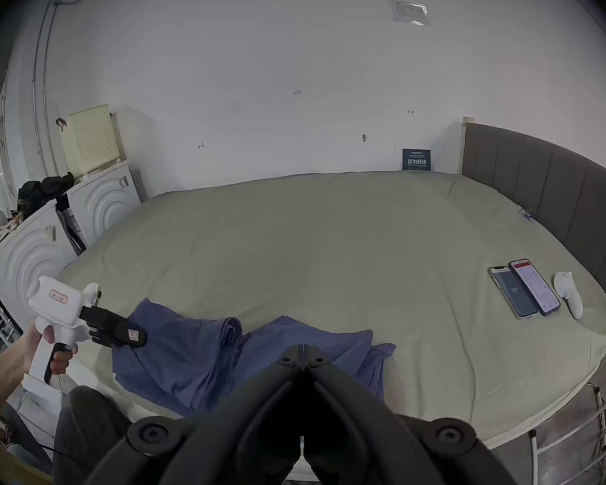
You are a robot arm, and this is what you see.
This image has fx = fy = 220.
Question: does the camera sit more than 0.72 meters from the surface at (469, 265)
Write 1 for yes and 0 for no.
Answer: 0

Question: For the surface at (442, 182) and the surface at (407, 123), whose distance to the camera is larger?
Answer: The surface at (407, 123)

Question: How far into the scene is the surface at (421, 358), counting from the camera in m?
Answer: 0.250 meters

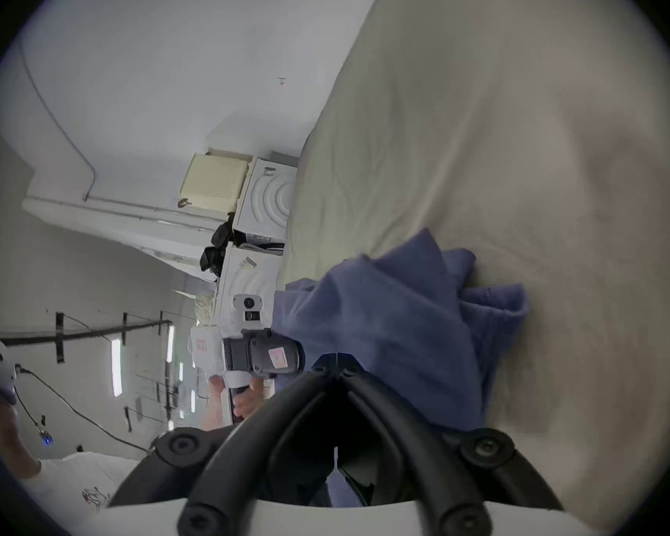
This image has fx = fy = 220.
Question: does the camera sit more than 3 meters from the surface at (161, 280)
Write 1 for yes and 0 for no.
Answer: 1

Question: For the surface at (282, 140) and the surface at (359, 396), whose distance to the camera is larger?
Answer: The surface at (282, 140)

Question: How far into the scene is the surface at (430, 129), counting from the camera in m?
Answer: 0.133 meters

